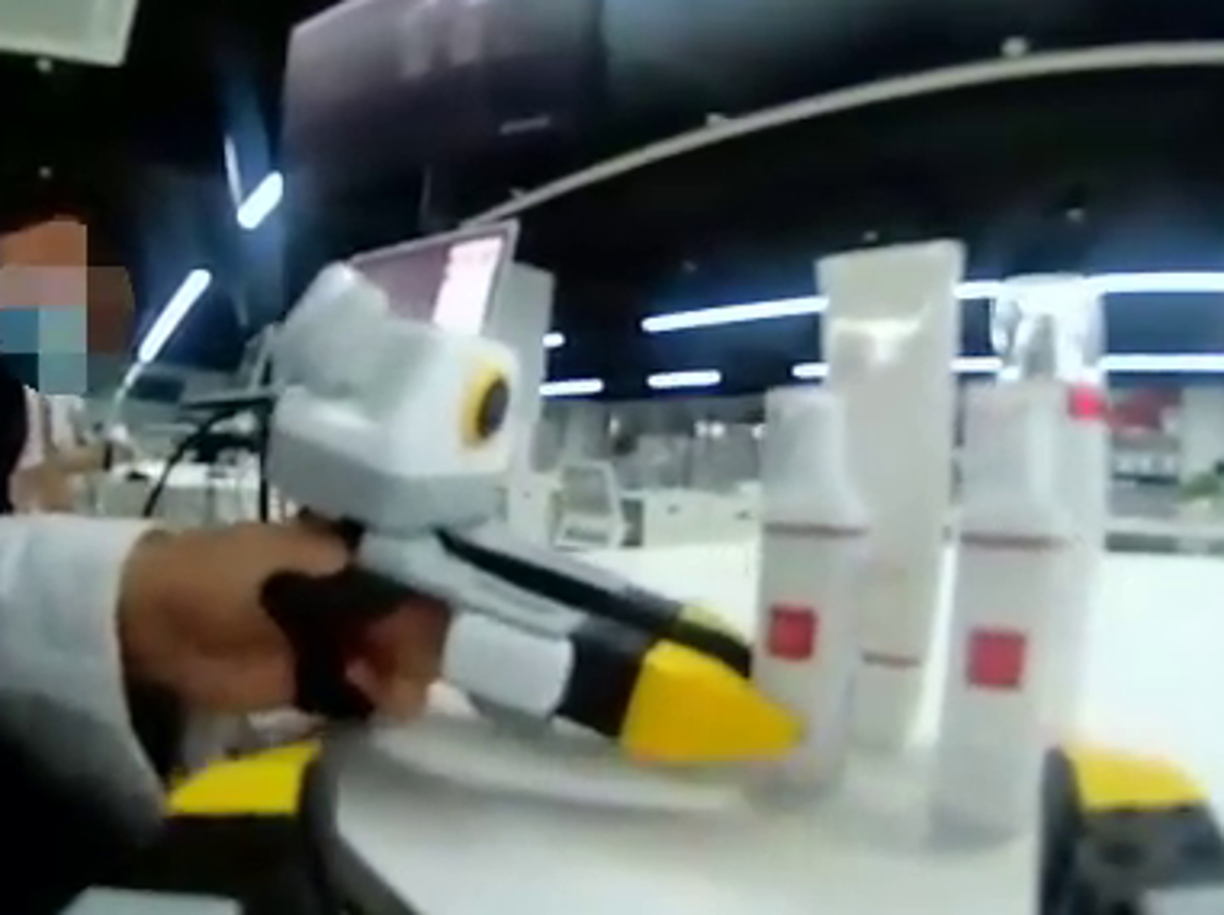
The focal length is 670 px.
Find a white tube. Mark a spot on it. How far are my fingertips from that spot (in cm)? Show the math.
Where the fingertips would meet: at (746, 743), depth: about 12.8 cm
White tube: at (814, 512), depth: about 18.6 cm
Ahead = object depth - fingertip depth = 18.6 - 12.8 = 5.8 cm
Right of the fingertips: about 2.3 cm
Down from the fingertips: about -4.3 cm
Total distance = sqrt(ahead^2 + right^2 + down^2) = sqrt(5.8^2 + 2.3^2 + (-4.3)^2) = 7.6 cm
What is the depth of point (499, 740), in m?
0.219
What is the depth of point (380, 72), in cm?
81.9
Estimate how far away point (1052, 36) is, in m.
2.105
